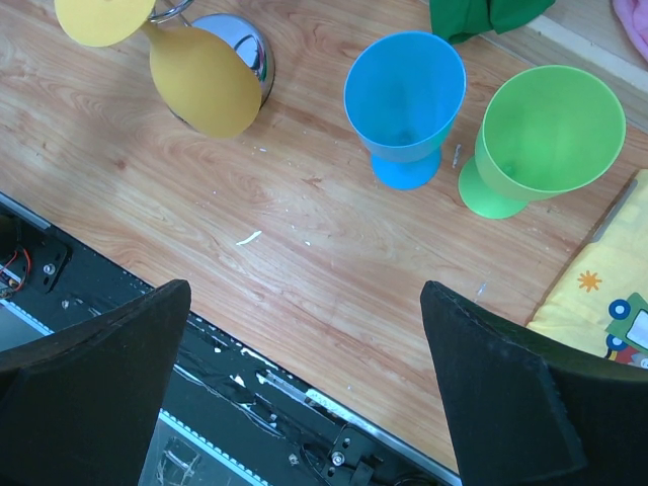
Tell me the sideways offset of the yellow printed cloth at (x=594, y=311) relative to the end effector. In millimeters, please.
right 261
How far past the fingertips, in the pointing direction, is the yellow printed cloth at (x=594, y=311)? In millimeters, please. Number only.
103
